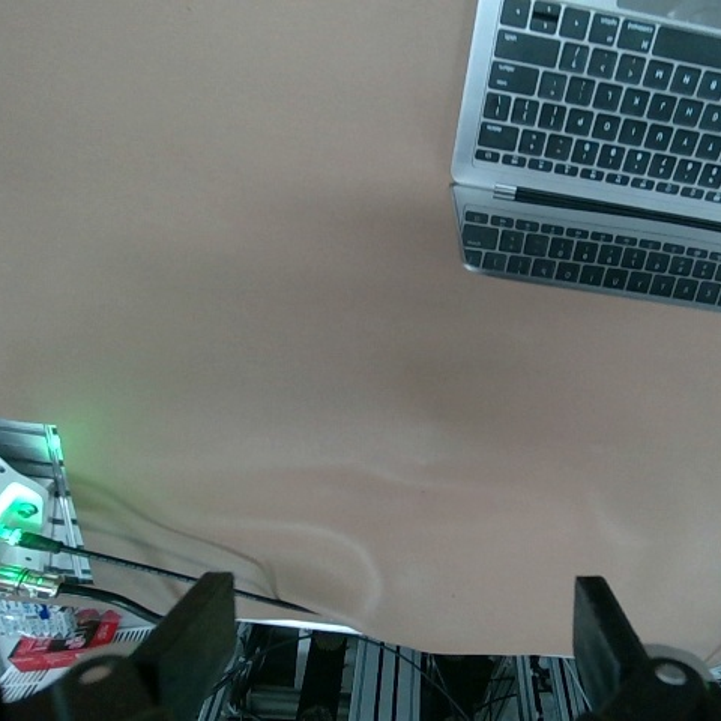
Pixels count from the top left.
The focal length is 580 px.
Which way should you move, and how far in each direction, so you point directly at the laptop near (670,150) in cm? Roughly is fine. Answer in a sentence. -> Move the gripper 17 cm to the right and 19 cm up.
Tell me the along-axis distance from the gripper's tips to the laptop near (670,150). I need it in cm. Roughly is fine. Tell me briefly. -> 26 cm ahead.
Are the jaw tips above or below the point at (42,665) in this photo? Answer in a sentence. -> The jaw tips appear above the point at (42,665) in the photo.
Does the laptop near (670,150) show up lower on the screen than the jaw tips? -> No.
